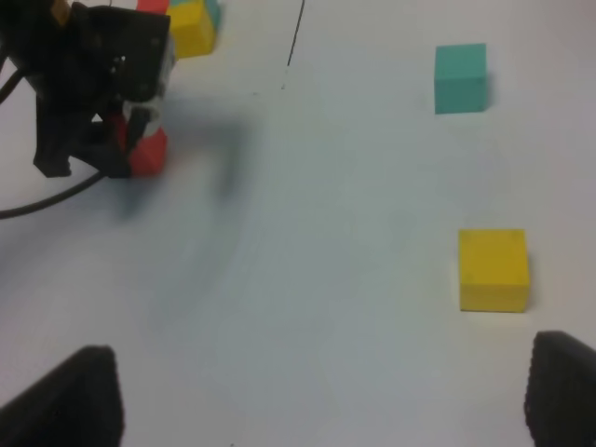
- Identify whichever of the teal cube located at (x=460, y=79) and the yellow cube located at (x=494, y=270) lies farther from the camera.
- the teal cube
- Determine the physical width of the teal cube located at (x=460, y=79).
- 39 mm
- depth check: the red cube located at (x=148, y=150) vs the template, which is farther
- the template
